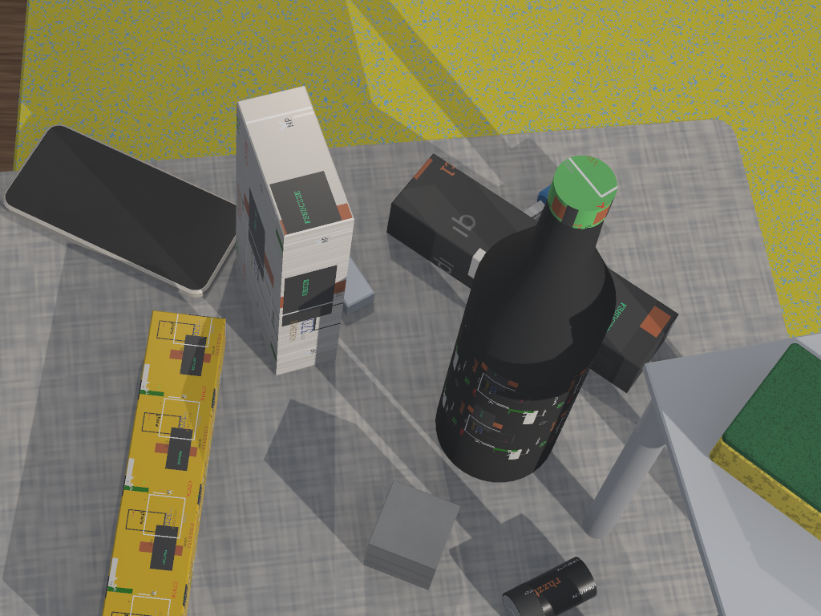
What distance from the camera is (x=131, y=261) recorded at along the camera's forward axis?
1080 mm

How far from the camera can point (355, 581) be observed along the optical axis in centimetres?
101.1

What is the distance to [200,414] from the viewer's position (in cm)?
100.9

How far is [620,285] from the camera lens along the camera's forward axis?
106.9 cm

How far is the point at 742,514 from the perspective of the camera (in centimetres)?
82.0

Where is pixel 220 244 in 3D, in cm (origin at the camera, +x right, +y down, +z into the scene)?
(-12.1, -4.1, 109.2)

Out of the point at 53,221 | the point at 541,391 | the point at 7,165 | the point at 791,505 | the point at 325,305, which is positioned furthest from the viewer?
the point at 7,165

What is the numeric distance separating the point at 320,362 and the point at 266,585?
0.482ft

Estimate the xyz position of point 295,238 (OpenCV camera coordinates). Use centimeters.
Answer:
(-6.1, -3.7, 90.6)

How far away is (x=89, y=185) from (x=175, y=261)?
3.08 inches

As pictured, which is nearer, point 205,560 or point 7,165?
point 205,560

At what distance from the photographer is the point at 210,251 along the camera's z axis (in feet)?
3.57

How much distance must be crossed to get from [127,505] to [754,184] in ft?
1.57

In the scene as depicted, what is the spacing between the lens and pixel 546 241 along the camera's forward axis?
826 mm

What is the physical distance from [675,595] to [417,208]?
11.31 inches

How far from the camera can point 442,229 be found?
1074 millimetres

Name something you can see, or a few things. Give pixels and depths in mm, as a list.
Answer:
- box (291,228): 902 mm
- phone (124,210): 1096 mm

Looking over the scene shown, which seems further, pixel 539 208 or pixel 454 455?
pixel 539 208
